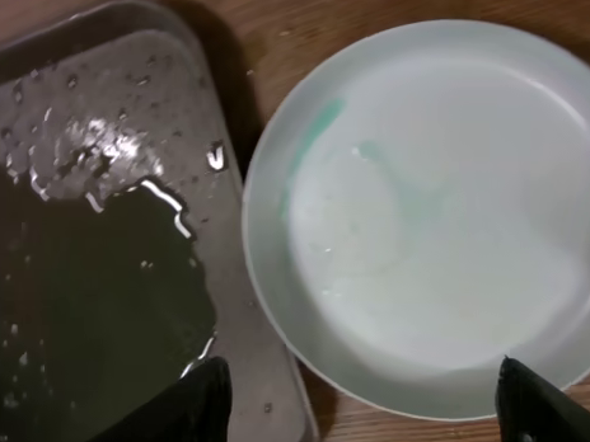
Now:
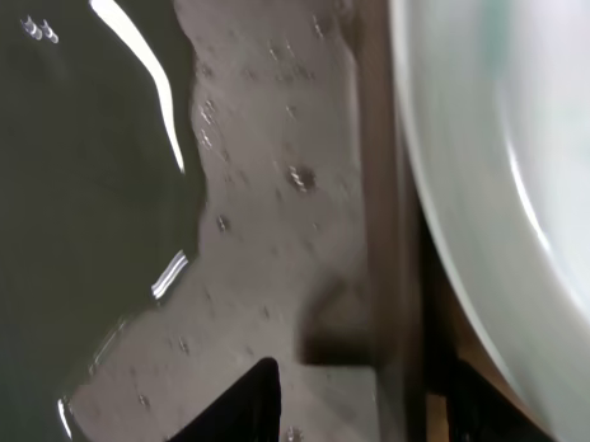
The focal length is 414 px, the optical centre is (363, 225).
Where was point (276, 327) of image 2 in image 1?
[253, 359]
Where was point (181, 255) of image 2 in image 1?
[210, 337]
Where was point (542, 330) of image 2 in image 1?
[340, 342]
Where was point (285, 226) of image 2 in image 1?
[248, 319]
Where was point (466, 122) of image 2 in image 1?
[297, 278]
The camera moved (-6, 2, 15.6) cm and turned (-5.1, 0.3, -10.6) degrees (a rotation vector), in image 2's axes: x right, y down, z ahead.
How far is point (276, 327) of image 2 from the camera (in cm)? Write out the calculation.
In image 1: (253, 359)
Lens distortion: small
Corrected for the turn = (253, 359) rotated by (5.1, -0.3, 10.6) degrees = (234, 298)
Shift in x = 234 - 276 = -42 px
Pixels from centre = 234 - 363 = -129 px
Depth = (focal length * move right - pixels from centre * move ahead) / shift = (414 * (-6) - (-129) * 15.6) / (-42) = (-2484 - (-2012.4)) / (-42) = -471.6 / (-42) = 11.2 cm
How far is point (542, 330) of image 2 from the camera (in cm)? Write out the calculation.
In image 1: (340, 342)
Lens distortion: small
Corrected for the turn = (340, 342) rotated by (5.1, -0.3, 10.6) degrees = (321, 297)
Shift in x = 321 - 542 = -221 px
Pixels from centre = 321 - 363 = -42 px
Depth = (focal length * move right - pixels from centre * move ahead) / shift = (414 * (-6) - (-42) * 15.6) / (-221) = (-2484 - (-655.2)) / (-221) = -1828.8 / (-221) = 8.3 cm
